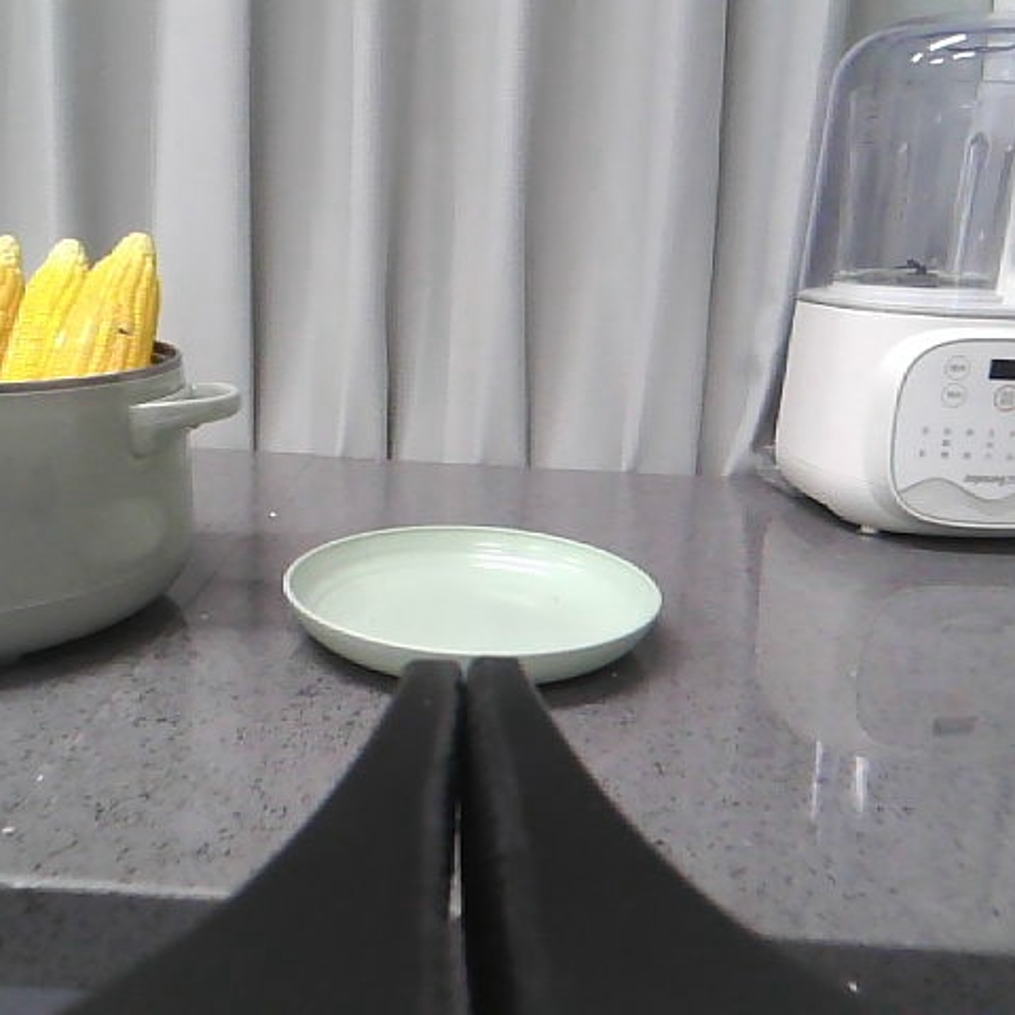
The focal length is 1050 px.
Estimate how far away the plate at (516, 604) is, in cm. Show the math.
True size: about 18.7 cm
Endpoints: (283, 591), (657, 612)
Size in the image = sqrt((657 - 283)^2 + (612 - 591)^2) = 375 px
Depth = focal length * true size / size in the image = 1050 * 18.7 / 375 = 52.4 cm
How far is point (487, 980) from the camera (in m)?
0.08
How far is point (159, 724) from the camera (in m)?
0.44
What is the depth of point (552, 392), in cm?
94.6
